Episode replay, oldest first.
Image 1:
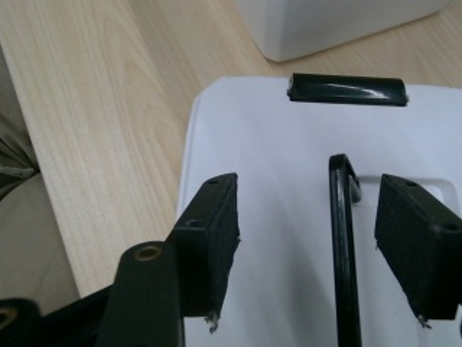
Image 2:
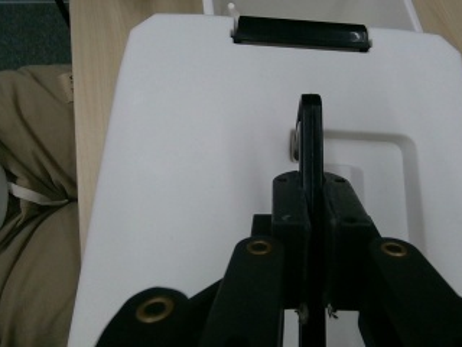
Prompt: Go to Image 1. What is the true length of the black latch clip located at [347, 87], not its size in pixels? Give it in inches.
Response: about 2.7 inches

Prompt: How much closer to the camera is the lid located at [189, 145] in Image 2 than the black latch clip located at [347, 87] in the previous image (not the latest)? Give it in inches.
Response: 2.1 inches

